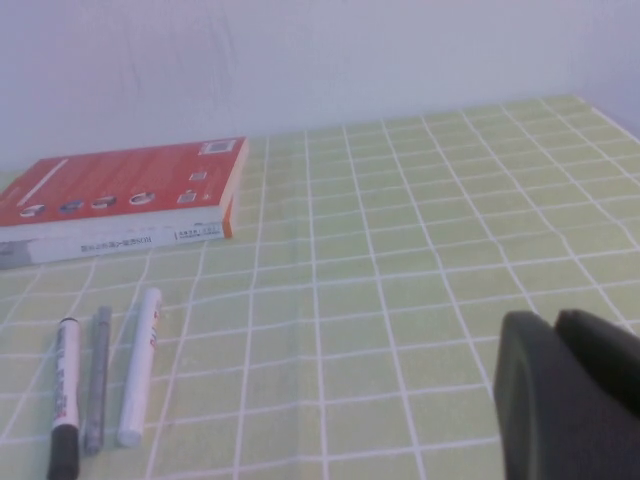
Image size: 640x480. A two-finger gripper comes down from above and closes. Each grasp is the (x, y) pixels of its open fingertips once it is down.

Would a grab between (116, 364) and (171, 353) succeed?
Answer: Yes

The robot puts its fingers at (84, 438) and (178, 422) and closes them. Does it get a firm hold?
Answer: No

